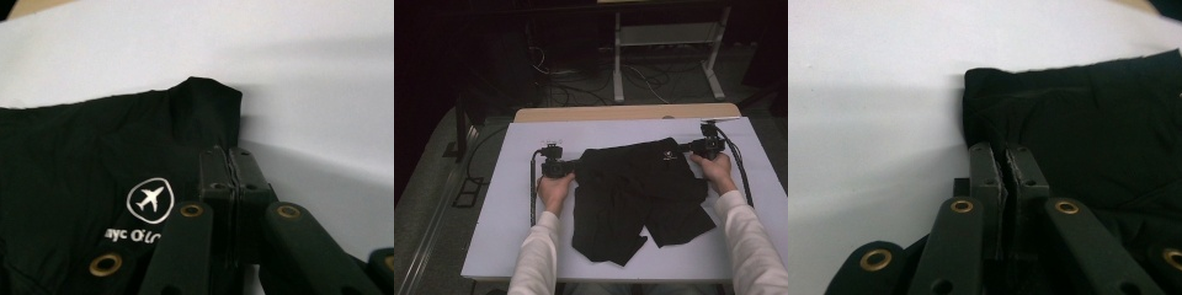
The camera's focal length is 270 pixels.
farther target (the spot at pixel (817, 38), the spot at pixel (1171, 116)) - The spot at pixel (1171, 116).
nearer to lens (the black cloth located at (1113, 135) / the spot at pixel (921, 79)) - The spot at pixel (921, 79).
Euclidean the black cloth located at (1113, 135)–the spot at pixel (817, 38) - 20 cm.
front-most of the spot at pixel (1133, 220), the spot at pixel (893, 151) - The spot at pixel (893, 151).
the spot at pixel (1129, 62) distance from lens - 26 cm.
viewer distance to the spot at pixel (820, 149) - 9 cm.
